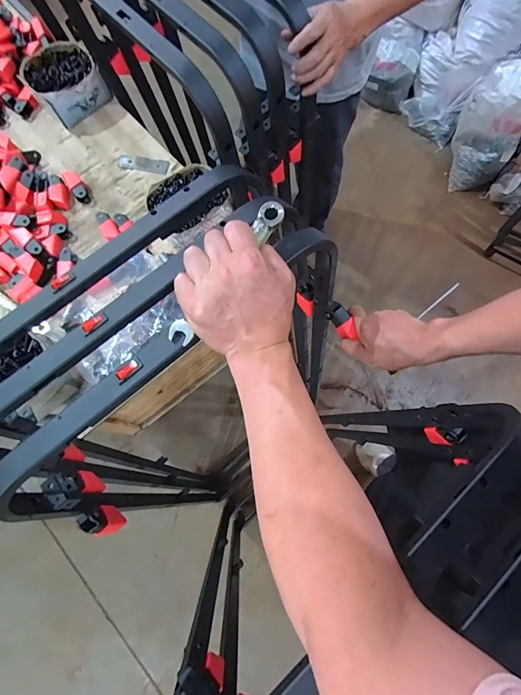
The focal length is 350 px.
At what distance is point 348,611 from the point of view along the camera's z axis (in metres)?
0.21

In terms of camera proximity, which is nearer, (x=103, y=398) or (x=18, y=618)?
(x=103, y=398)

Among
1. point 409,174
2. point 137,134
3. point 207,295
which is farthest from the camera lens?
point 409,174

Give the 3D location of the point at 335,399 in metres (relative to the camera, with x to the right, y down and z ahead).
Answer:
(0.305, 0.211, 1.412)

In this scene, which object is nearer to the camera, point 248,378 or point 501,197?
point 248,378

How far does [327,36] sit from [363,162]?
52.97 inches

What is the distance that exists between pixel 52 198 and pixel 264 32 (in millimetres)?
556

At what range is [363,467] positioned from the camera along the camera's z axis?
135.1 cm

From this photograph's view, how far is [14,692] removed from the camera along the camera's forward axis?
1.25 metres

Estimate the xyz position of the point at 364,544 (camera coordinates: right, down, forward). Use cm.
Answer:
(7.3, 13.8, 24.4)

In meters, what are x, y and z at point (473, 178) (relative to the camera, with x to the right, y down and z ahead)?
(0.986, -0.782, 1.614)

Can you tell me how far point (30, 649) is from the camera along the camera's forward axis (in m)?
1.28

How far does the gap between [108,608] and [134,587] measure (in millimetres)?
105

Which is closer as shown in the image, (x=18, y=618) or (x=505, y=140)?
(x=18, y=618)

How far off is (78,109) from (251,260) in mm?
827

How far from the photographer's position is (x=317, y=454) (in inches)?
11.15

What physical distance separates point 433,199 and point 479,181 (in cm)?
20.6

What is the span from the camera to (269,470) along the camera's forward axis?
0.29m

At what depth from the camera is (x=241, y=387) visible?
337 millimetres

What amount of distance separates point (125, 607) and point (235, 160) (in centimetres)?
144.7

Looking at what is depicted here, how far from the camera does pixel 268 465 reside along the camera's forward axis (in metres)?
0.29

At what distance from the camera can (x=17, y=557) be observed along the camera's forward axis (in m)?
1.33

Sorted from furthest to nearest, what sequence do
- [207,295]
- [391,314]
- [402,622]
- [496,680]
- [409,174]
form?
[409,174], [391,314], [207,295], [402,622], [496,680]
